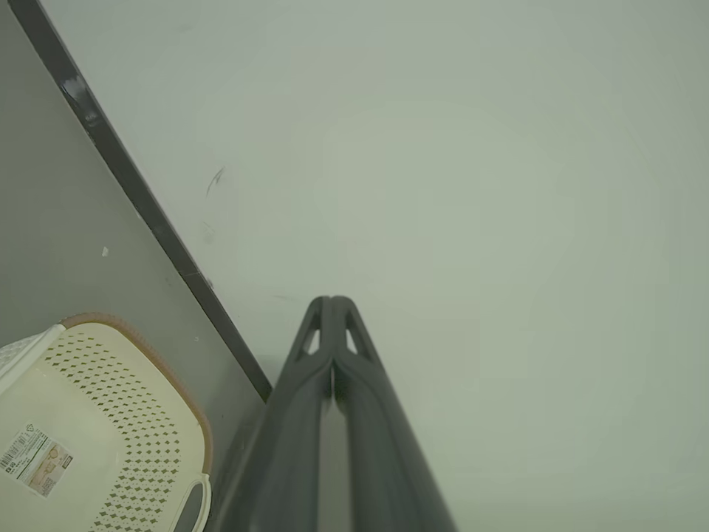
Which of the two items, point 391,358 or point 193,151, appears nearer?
point 193,151

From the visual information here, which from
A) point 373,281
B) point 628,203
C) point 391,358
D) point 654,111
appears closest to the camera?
point 654,111

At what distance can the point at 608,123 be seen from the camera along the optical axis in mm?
466

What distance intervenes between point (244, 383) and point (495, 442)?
62.1 centimetres

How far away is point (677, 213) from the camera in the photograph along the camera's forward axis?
51.4 cm

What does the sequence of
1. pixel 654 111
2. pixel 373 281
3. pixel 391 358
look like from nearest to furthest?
pixel 654 111 → pixel 373 281 → pixel 391 358

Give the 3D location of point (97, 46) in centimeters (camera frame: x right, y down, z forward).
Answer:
(-36.7, -31.5, 47.6)

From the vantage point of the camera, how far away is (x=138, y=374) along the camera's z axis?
0.445 m

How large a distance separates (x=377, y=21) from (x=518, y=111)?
0.216m

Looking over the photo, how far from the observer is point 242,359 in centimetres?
82.9

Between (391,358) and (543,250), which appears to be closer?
(543,250)

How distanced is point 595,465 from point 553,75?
35.97 inches

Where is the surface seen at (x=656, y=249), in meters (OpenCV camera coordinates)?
(0.459, -0.025, 0.550)

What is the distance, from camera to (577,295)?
622mm

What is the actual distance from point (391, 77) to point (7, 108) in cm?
51.1

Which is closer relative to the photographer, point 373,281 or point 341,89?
point 341,89

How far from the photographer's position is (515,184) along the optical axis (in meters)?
0.530

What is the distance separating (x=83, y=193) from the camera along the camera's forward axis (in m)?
0.523

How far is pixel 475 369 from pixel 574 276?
273mm

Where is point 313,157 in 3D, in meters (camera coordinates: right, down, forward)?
(-0.061, -0.165, 0.541)

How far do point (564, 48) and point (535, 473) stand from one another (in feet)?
3.219

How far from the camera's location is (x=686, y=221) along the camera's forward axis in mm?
518

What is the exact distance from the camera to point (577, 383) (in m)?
0.739
